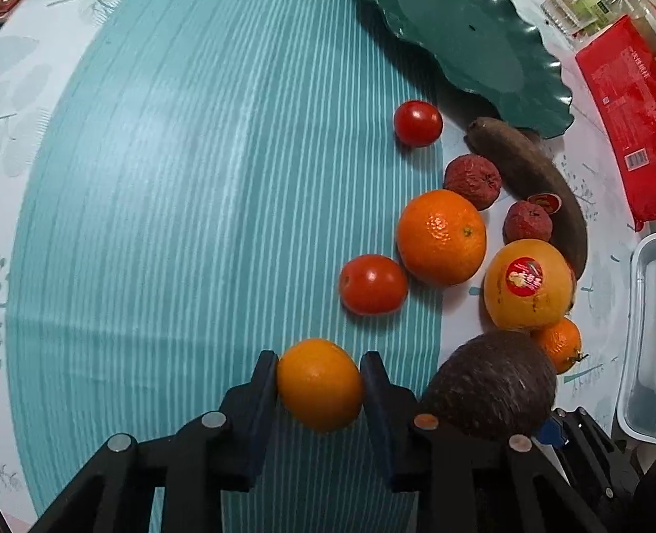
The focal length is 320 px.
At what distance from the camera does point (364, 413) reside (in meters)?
0.14

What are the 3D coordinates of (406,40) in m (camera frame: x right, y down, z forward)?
(0.049, -0.137, 0.153)

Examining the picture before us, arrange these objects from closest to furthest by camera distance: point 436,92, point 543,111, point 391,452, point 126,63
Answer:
point 391,452 < point 126,63 < point 436,92 < point 543,111

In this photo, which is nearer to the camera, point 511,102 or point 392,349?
point 392,349

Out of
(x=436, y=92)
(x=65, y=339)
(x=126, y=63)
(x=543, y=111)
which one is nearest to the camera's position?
(x=65, y=339)

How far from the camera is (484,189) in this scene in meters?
0.15

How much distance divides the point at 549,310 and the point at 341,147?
0.14 meters

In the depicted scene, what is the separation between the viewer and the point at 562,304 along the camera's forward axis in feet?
0.44

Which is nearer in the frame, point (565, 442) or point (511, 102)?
point (565, 442)

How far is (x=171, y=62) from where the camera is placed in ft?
0.44

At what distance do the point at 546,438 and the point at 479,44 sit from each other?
301 millimetres

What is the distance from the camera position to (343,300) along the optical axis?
0.13 m

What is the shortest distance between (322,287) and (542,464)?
0.373 ft

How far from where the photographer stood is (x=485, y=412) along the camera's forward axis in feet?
0.37

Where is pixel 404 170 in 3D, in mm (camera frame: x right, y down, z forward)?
(42, -53, 166)

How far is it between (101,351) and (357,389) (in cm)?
11.2

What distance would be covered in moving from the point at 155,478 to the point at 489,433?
12.8 cm

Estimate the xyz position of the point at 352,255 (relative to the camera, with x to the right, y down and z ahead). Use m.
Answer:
(0.012, -0.005, 0.151)

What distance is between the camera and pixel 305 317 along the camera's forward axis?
5.54 inches

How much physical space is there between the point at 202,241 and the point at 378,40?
17.6 centimetres

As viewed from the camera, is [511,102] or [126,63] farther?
[511,102]

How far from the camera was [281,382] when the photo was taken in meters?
0.11

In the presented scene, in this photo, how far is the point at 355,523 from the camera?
13.5 centimetres
